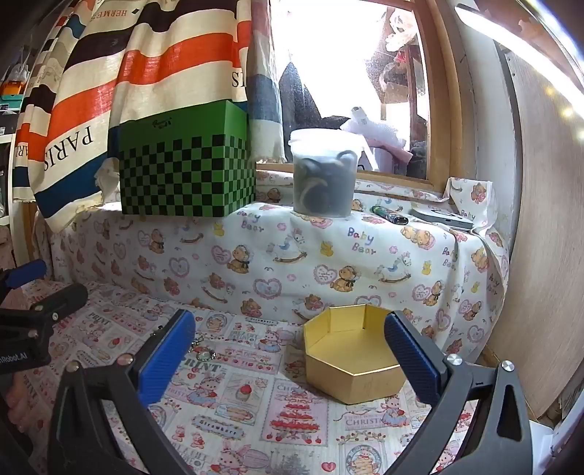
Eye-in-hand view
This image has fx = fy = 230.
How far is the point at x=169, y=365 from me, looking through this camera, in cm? 7.5 centimetres
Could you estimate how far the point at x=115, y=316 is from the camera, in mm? 234 millimetres
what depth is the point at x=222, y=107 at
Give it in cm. 19.7 centimetres
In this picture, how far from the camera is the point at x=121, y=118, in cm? 23.6 centimetres
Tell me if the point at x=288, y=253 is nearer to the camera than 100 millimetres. nope
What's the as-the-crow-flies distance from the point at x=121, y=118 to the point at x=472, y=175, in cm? 61.2 centimetres
